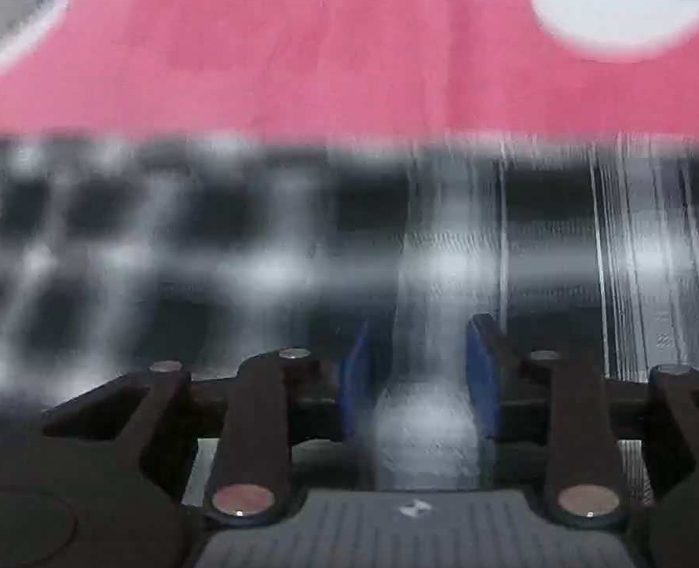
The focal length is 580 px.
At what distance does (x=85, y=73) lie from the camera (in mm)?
363

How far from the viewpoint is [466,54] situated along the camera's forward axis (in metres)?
0.249

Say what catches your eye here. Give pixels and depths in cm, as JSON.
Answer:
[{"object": "pink flowered cover", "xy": [405, 20], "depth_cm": 28.2}]

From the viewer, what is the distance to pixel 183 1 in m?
0.383

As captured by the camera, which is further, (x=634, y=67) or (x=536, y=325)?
(x=634, y=67)

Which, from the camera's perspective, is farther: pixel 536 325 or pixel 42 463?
pixel 536 325

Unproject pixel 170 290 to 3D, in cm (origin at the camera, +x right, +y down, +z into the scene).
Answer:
(-6.7, 0.3, 21.0)

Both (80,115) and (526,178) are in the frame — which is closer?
(526,178)

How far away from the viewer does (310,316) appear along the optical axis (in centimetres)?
18.5

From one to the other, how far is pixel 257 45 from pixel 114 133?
9.4 cm

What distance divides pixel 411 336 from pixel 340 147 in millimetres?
95

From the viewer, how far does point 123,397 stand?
8.8 centimetres

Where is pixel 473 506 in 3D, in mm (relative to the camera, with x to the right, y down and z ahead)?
(14, 26, 64)

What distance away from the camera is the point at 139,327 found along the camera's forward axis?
0.668ft

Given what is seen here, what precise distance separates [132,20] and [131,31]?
0.064ft

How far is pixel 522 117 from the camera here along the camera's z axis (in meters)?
0.215

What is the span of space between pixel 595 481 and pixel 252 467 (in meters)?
0.042

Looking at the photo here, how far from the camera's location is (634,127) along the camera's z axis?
19.5cm
